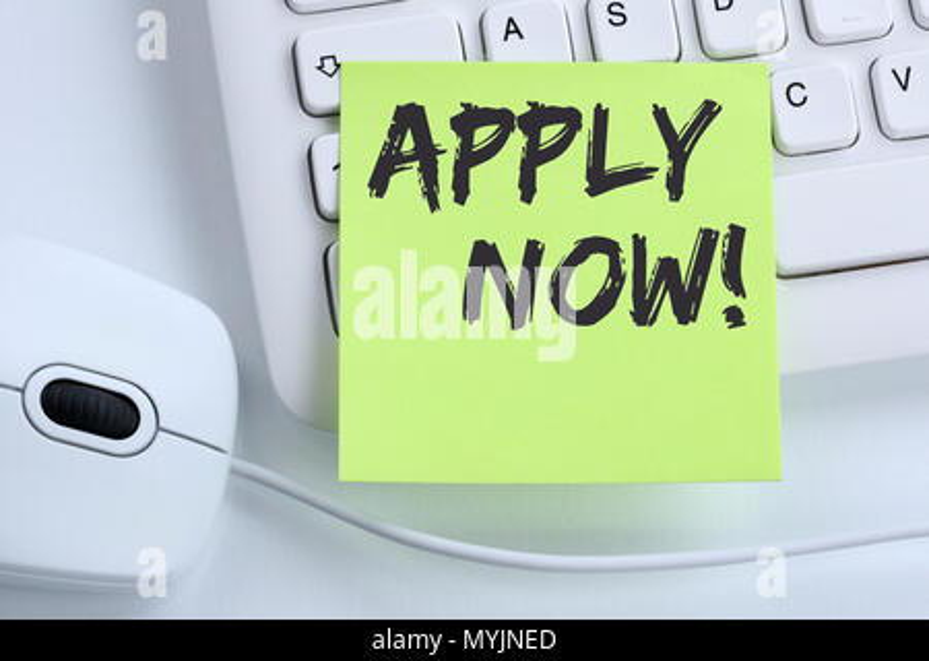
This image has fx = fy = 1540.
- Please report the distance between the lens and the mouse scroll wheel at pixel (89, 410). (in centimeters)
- 26.0 cm.
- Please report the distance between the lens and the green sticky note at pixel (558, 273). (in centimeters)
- 27.1 cm.
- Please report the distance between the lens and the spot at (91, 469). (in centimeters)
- 25.9 cm.
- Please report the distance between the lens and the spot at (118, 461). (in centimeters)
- 26.1 cm.
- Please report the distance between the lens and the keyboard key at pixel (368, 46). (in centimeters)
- 26.8 cm.
